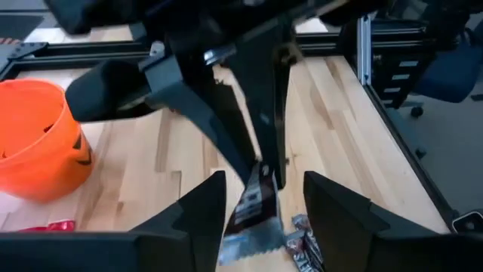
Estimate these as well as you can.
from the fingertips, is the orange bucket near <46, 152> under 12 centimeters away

No

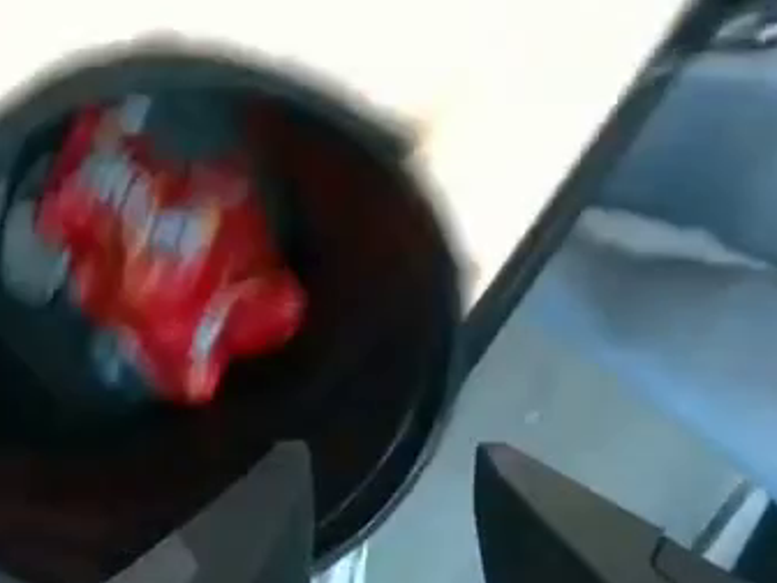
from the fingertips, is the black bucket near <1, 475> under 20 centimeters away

Yes

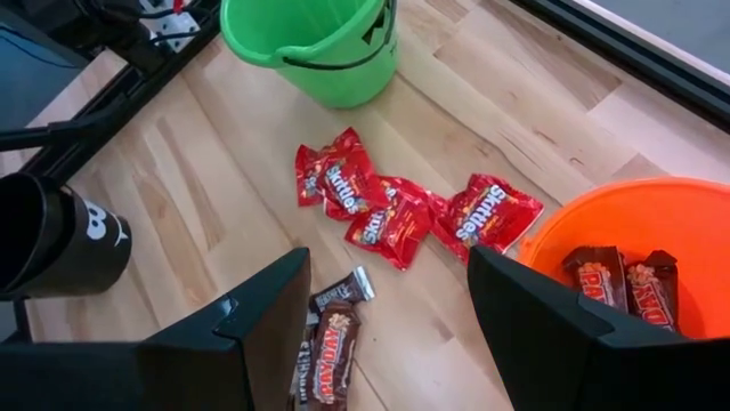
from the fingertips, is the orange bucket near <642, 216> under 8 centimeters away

No

